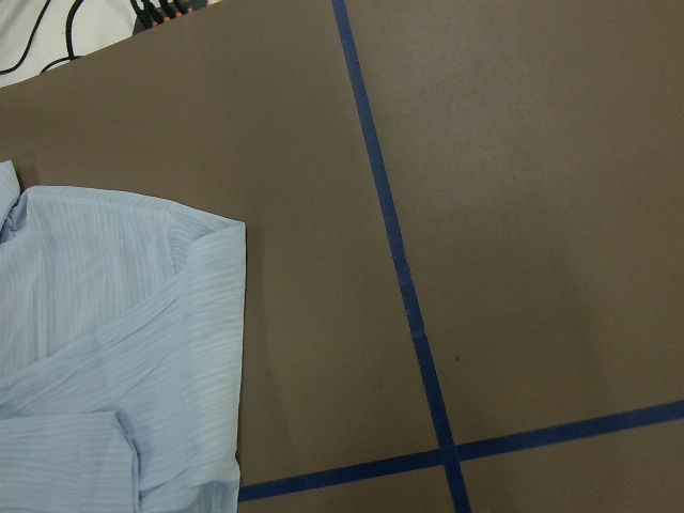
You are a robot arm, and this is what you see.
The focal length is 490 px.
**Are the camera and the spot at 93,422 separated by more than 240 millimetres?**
Yes.

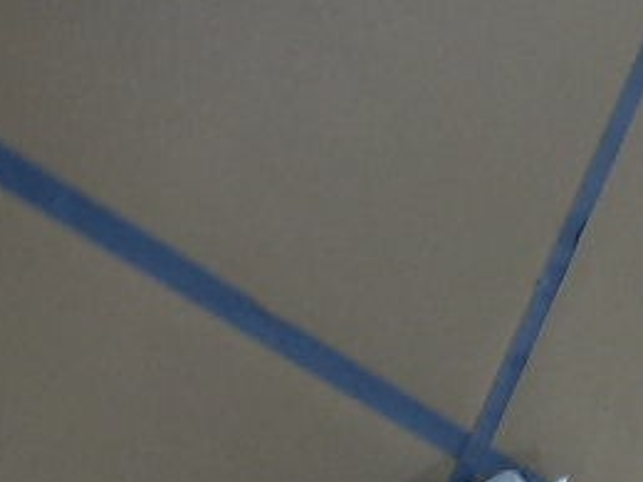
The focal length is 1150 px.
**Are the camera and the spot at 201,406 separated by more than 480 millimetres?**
No.

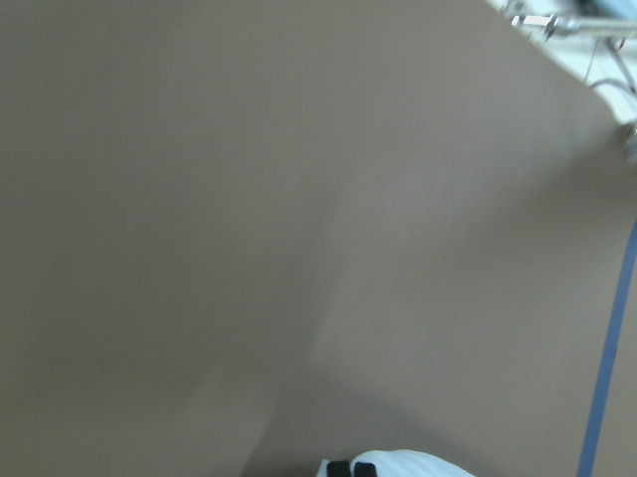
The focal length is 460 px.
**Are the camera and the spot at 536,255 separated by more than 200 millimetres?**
Yes.

